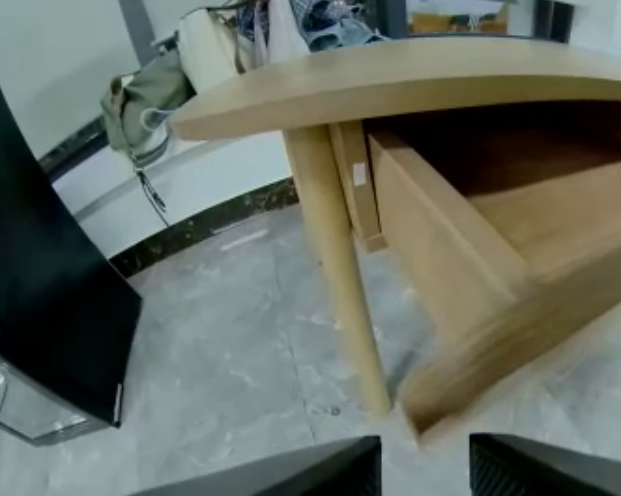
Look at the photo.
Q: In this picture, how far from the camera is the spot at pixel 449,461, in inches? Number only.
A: 12.0
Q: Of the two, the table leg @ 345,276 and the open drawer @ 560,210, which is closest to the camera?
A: open drawer
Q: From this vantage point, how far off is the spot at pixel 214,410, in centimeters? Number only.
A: 51.6
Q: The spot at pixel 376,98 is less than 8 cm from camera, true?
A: Nope
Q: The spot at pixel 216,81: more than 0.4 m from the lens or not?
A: Yep
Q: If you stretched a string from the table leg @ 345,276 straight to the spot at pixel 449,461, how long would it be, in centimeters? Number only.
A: 32.6
